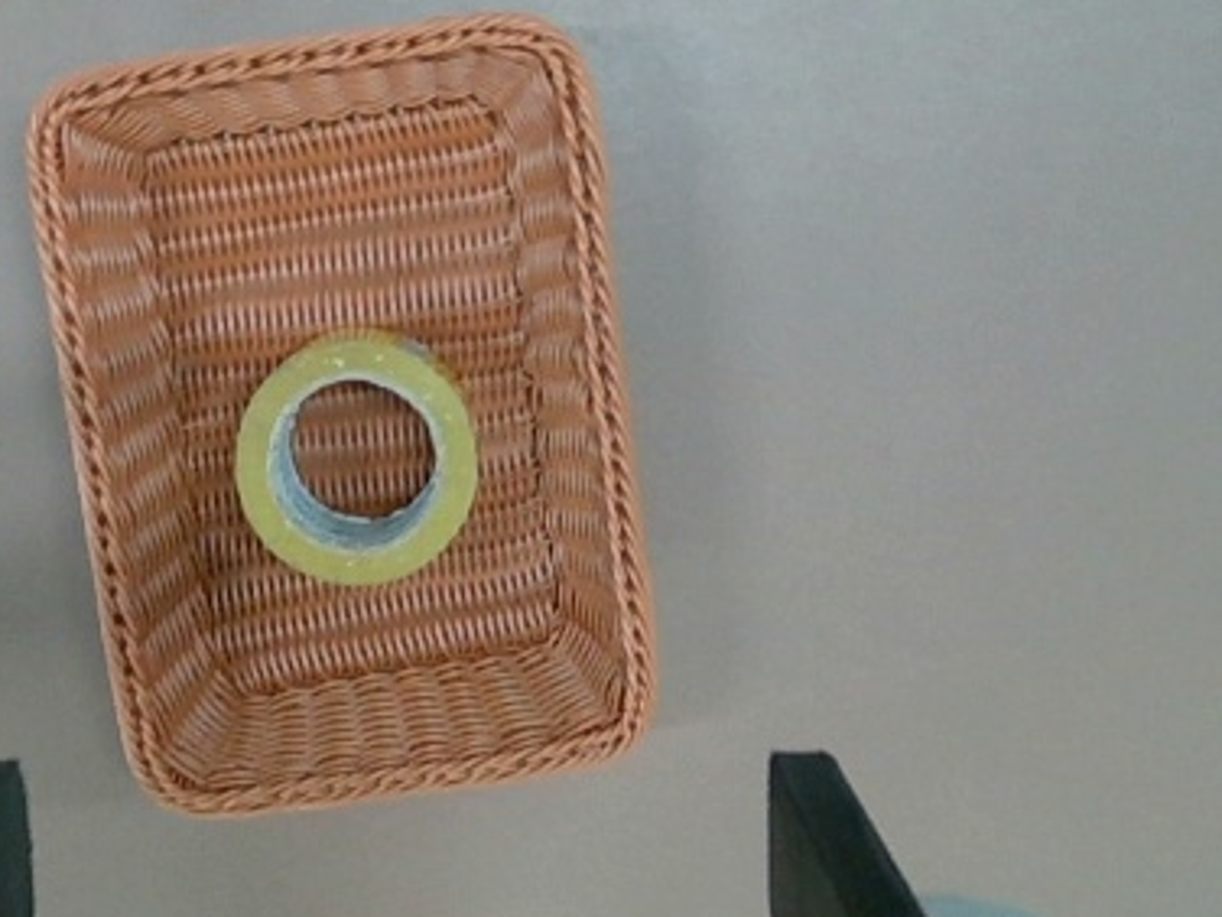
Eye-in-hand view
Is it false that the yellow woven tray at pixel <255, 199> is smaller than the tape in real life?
yes
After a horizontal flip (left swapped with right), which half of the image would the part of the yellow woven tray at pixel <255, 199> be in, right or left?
right
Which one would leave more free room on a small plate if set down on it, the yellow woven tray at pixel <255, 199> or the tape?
the tape
